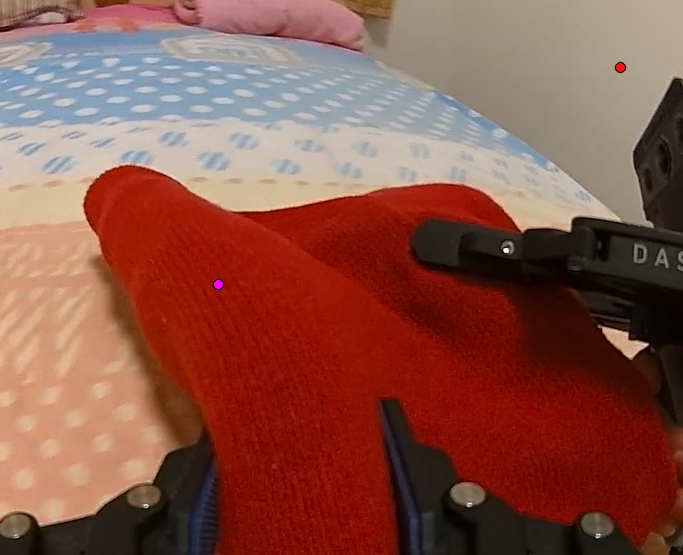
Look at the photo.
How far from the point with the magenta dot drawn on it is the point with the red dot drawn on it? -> approximately 1.646 m
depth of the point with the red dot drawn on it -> approximately 1.194 m
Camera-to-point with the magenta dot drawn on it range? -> approximately 0.122 m
